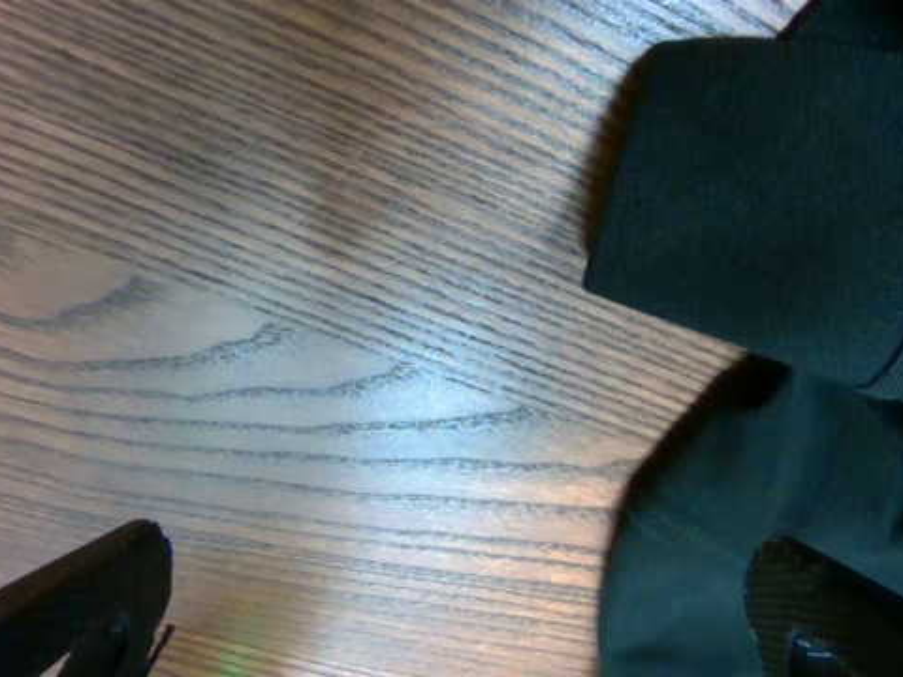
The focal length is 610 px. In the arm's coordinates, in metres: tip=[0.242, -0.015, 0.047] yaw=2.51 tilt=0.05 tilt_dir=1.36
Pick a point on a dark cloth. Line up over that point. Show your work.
Dark cloth: pixel (830, 224)
Where the gripper would land: (456, 365)
Offset right in the picture ≈ 0.069 m
Offset up in the picture ≈ 0.041 m
Picture right, in the arm's axes = (cos(yaw), sin(yaw)) = (cos(2.51), sin(2.51)) = (-0.807, 0.590)
Picture up, in the arm's axes = (-sin(yaw), cos(yaw)) = (-0.590, -0.807)
Move = offset right × picture right + offset up × picture up = 0.069 × (-0.807, 0.590) + 0.041 × (-0.590, -0.807) = (-0.080, 0.008) m
Target = tip + move = (0.242, -0.015) + (-0.080, 0.008) = (0.162, -0.007) m
Length of the move = √((-0.080)² + 0.008²) = 0.080 m
Lined up before the move (within 0.02 m)? 0.080 ≥ 0.02, so no
